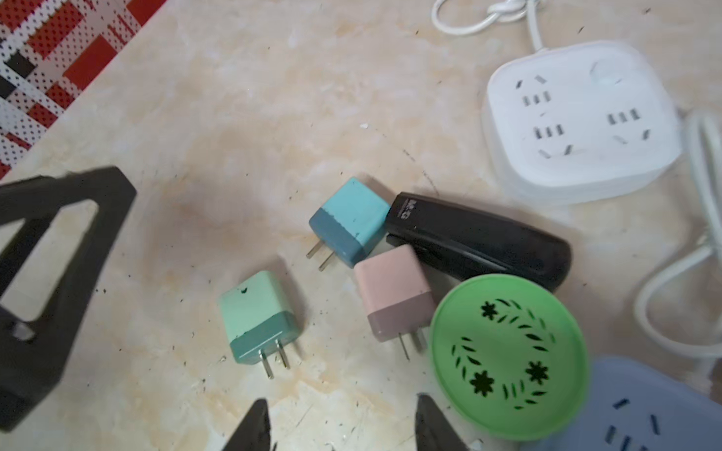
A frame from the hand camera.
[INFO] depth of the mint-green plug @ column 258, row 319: 20.4 centimeters.
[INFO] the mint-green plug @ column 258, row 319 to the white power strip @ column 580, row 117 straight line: 23.4 centimeters.
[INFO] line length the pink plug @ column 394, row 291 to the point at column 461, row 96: 16.6 centimeters.
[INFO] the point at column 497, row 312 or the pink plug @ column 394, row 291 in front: The point at column 497, row 312.
